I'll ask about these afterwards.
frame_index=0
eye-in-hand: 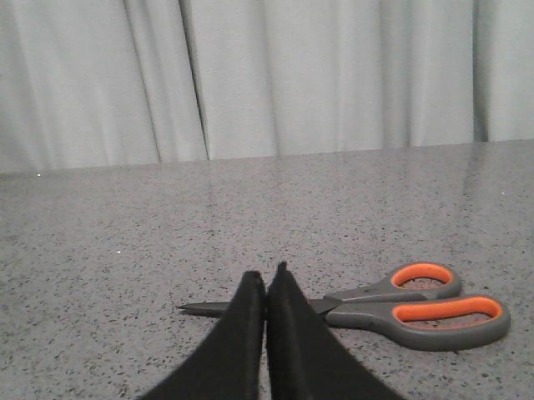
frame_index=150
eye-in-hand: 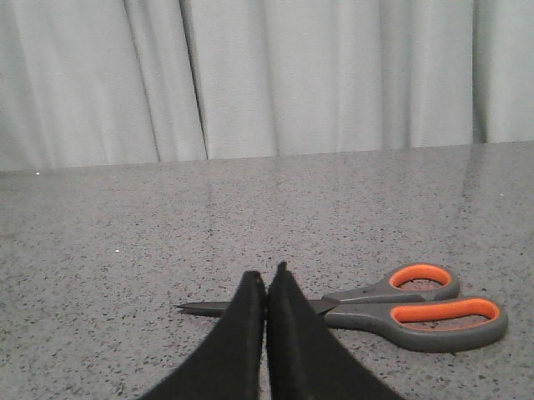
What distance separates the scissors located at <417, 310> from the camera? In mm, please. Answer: 251 millimeters
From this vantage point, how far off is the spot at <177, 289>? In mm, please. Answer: 299 millimeters
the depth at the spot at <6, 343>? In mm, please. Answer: 256 millimeters
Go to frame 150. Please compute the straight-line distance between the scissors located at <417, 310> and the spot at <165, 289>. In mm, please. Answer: 172 millimeters
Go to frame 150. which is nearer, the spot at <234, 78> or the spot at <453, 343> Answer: The spot at <453, 343>
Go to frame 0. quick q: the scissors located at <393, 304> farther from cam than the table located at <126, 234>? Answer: No
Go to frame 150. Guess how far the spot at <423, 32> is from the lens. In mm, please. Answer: 549 millimeters
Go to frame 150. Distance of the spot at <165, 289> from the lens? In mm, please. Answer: 300 millimeters
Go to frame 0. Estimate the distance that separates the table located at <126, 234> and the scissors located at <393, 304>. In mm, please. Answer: 254 millimeters
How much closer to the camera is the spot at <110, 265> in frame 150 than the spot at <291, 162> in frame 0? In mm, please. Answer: 239 millimeters
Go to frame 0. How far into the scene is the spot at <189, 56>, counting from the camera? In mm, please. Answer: 568 millimeters
